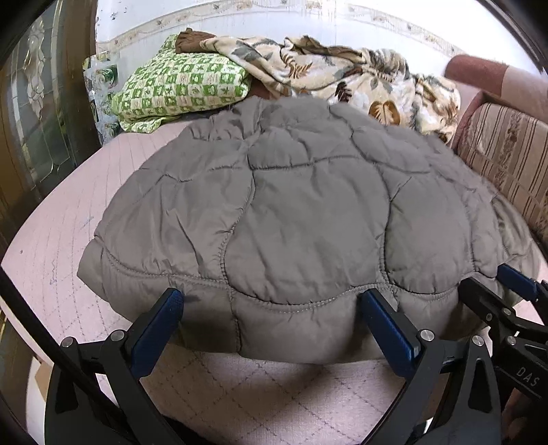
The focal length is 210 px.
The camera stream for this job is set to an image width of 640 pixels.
- Tell me how far it is between the green checked pillow at (181,88) and the grey quilted puffer jacket at (301,212). (Unit: inches) Reply in plain English.
- The vector from the green checked pillow at (181,88) to the grey quilted puffer jacket at (301,212) has a length of 25 in.
- closest to cam between the grey quilted puffer jacket at (301,212) and the crumpled leaf-print blanket at (342,75)? Reply in plain English.
- Of the grey quilted puffer jacket at (301,212) and the crumpled leaf-print blanket at (342,75), the one in front from the camera's view is the grey quilted puffer jacket.
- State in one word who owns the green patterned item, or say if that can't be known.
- Unknown
- Has the green checked pillow at (181,88) got more than 10 in of space between it and the camera? Write 1 for yes and 0 for no.
- 1
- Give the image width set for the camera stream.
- The image width is set to 640 pixels.
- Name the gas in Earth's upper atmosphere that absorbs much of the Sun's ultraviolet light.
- Ozone absorbs much of the Sun's ultraviolet light.
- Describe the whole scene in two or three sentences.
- A large grey quilted item is spread out on a pale surface, with black gripper parts visible along the bottom and right edges. Behind it are a green and white patterned cushion-like item and a crumpled cloth with a leafy print.
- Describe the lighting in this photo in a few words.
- Bright and fairly even.
